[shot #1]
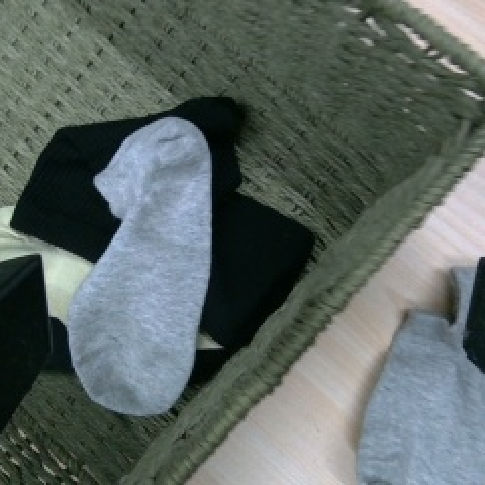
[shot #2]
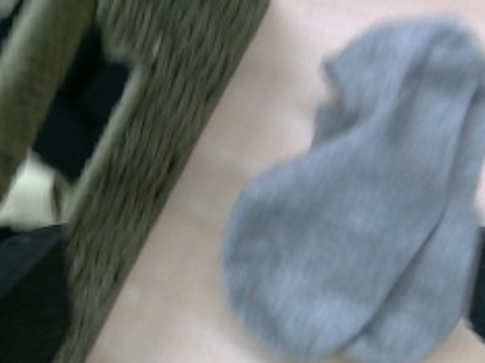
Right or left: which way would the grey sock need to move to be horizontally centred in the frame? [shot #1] Right
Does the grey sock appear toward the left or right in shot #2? Right
